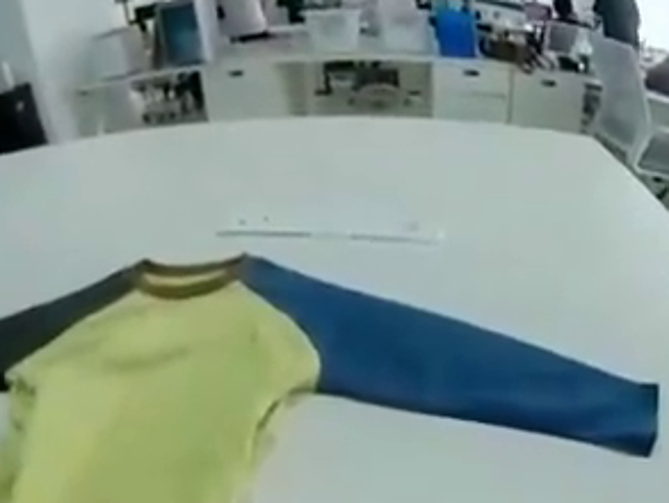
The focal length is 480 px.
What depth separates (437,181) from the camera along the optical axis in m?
0.771

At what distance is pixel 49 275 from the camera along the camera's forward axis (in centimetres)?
57.1

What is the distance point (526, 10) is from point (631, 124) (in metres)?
3.278

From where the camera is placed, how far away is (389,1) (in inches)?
88.23

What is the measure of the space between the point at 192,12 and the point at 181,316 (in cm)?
219.6

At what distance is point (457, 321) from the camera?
0.457 m

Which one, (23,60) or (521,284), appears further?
(23,60)

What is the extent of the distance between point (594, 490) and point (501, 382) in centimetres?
12.3

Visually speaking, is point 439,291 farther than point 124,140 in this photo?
No

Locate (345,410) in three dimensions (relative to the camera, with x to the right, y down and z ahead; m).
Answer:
(0.011, 0.123, 0.366)

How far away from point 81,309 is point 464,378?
406mm

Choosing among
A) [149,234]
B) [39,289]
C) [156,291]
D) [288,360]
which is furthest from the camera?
[149,234]

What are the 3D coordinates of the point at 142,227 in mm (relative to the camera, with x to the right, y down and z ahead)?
(-276, -42, 669)

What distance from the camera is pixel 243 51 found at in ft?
8.303

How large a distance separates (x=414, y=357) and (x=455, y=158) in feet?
1.808

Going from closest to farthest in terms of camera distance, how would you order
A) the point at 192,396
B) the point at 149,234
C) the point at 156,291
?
the point at 192,396, the point at 156,291, the point at 149,234

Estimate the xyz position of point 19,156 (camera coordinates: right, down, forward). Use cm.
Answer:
(-90.7, -33.0, 121.0)

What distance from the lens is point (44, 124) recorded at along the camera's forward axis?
2518mm

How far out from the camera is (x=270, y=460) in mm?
323

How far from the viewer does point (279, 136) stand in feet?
3.341

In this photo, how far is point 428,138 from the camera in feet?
3.218

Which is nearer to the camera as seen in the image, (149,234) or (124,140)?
(149,234)

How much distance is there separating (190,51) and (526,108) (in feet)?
5.578
